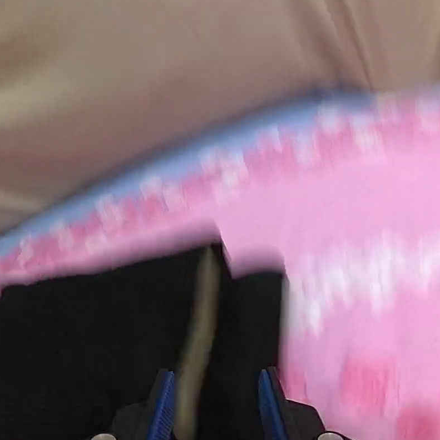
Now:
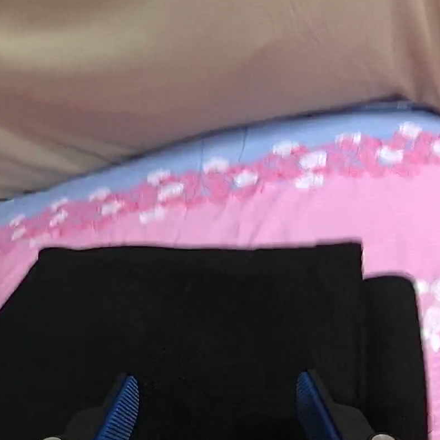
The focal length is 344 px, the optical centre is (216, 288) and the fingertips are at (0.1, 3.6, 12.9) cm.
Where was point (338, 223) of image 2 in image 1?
[255, 227]
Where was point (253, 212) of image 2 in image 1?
[176, 224]
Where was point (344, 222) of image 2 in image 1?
[261, 224]
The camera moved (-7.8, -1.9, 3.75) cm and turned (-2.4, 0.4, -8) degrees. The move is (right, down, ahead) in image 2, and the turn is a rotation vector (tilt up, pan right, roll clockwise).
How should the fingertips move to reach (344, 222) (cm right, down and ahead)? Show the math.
In image 1: (261, 224)
Lens distortion: too large to triangulate
Depth ≈ 30.3 cm
Right of the camera ≈ 12.0 cm
Down from the camera ≈ -6.2 cm
Offset = (right, down, depth) - fingertips = (12.0, -6.2, 30.3) - (0.1, 3.6, 12.9) = (11.9, -9.8, 17.4) cm
Between the fingers? no
